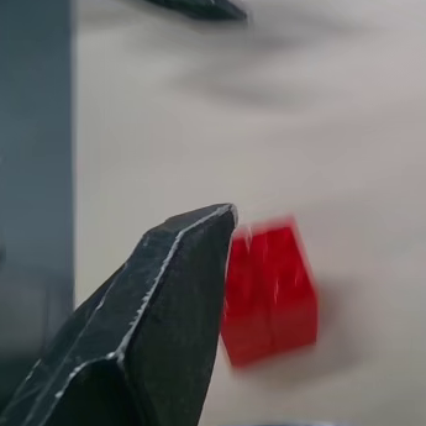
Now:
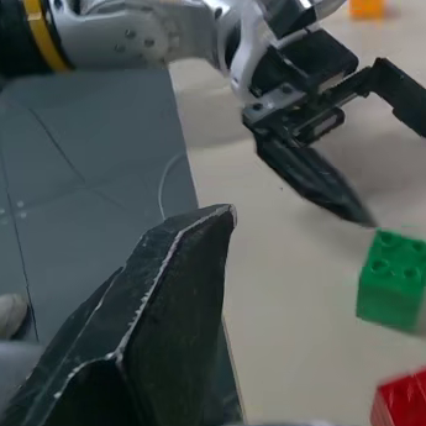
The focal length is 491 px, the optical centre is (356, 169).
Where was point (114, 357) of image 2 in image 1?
on the gripper
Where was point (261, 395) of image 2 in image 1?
[91, 274]
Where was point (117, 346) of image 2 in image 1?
on the gripper
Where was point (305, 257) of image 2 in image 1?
[177, 138]
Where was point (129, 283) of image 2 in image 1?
on the gripper
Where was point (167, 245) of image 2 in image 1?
on the gripper
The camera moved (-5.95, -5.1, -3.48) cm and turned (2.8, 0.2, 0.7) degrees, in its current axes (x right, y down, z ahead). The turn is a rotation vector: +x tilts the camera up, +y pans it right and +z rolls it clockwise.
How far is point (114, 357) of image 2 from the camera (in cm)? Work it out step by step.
In image 1: it moves with the camera, so can't triangulate
Depth by eye ≈ 5.6 cm
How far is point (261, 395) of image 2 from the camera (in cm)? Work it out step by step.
In image 1: (91, 274)
Lens distortion: small
Without the rotation = (91, 274) rotated by (-2.8, -0.2, -0.7) degrees = (87, 303)
Parallax in x = 87 − 261 = -174 px
Pixels from centre = 87 − 356 = -269 px
Depth = (focal length × move right − pixels from centre × move ahead) / parallax = (491 × (-5.95) − (-269) × (-3.48)) / (-174) = (-2921.45 − 936.12) / (-174) = -3857.57 / (-174) = 22.2 cm
